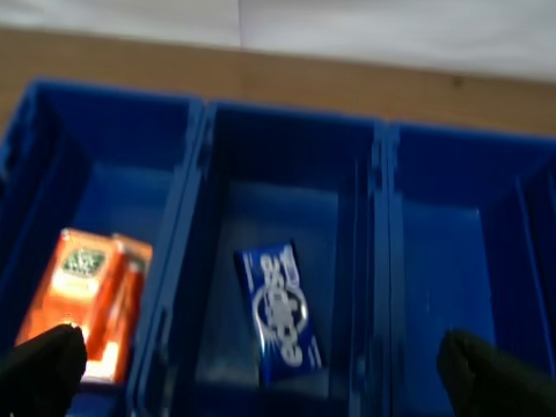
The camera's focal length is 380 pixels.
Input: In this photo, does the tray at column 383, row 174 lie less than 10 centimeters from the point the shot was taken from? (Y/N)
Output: N
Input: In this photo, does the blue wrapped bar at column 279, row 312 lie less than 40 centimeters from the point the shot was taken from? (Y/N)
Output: Y
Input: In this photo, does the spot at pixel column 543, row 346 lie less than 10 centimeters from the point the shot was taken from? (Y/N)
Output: N
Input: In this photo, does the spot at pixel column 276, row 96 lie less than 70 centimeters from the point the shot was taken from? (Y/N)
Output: Y
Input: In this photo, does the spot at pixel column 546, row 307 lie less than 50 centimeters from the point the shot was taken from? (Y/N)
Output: Y
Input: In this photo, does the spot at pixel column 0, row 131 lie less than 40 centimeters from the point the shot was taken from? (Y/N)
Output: Y
